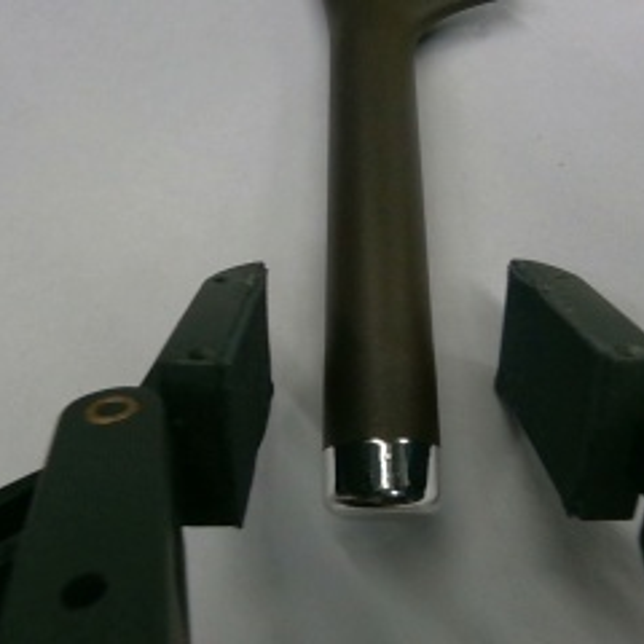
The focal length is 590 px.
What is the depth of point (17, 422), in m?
0.12
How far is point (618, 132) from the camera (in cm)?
12.1
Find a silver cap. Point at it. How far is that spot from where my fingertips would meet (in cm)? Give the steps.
Where the fingertips would meet: pixel (391, 355), depth ≈ 11.2 cm
Silver cap: pixel (379, 470), depth ≈ 8.6 cm
Ahead = object depth − fingertip depth = 8.6 − 11.2 = -2.6 cm
Right of the fingertips ≈ -0.4 cm
Down from the fingertips ≈ 1.5 cm
Total distance = √(ahead² + right² + down²) = √((-2.6)² + (-0.4)² + 1.5²) = 3.0 cm
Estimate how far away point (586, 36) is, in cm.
13.2
